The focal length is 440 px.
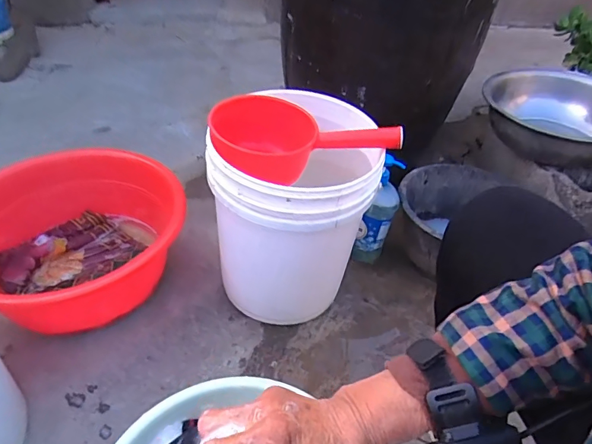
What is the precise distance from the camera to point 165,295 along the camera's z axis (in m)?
0.930

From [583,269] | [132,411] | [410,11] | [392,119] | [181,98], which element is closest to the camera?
[583,269]

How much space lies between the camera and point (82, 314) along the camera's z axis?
75.8cm

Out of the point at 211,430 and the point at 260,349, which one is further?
the point at 260,349

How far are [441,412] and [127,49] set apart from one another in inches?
75.07

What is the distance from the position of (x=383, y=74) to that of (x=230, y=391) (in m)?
0.707

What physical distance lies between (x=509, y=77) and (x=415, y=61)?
1.081ft

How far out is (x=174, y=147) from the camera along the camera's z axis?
1.374m

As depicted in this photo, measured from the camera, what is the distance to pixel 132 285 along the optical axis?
2.627ft

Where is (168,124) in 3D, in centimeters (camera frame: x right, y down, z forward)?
(-41.5, -31.9, 144.2)

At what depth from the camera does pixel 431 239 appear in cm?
89.2

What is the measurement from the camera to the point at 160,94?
152.8 centimetres

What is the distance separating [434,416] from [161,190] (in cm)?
77.5

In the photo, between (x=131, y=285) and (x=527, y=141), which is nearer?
(x=131, y=285)

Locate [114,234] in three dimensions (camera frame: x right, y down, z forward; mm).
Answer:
(-409, 27, 994)

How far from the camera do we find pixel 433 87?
38.88 inches

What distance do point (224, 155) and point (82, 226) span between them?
0.507 meters

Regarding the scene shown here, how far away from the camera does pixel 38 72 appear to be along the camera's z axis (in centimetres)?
169.1

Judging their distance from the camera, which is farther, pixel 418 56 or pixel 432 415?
pixel 418 56

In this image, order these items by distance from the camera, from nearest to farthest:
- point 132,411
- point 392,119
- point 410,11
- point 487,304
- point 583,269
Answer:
1. point 583,269
2. point 487,304
3. point 132,411
4. point 410,11
5. point 392,119

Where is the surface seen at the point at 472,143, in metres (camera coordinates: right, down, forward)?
(0.588, -0.259, 1.472)

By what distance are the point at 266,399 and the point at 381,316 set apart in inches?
24.68

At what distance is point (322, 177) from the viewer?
92.6 cm
